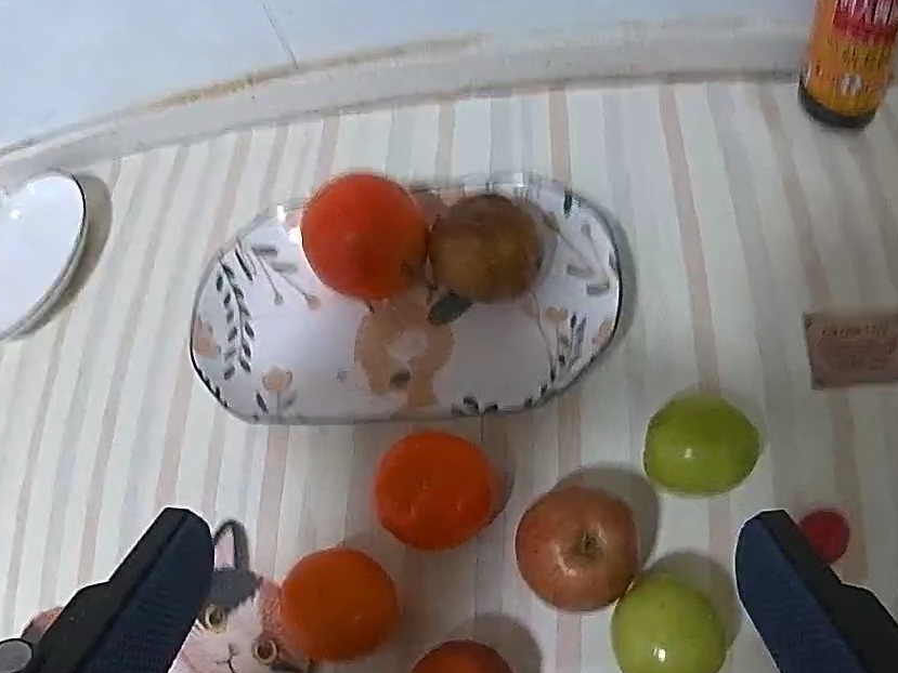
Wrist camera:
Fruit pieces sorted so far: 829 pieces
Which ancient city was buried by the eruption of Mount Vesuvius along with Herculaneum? Pompeii was buried along with Herculaneum in AD 79.
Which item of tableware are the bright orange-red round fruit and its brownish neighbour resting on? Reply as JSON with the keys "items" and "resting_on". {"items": ["orange-red round fruit", "brownish round fruit"], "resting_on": "plate"}
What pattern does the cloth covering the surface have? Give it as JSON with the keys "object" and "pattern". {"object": "cloth", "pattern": "stripes"}
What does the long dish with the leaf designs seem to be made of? It seems to be made of glazed ceramic.
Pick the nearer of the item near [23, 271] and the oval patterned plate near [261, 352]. The oval patterned plate.
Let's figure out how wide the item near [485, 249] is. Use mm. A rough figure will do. 66 millimetres.
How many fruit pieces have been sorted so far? So far, 829 pieces have been sorted.
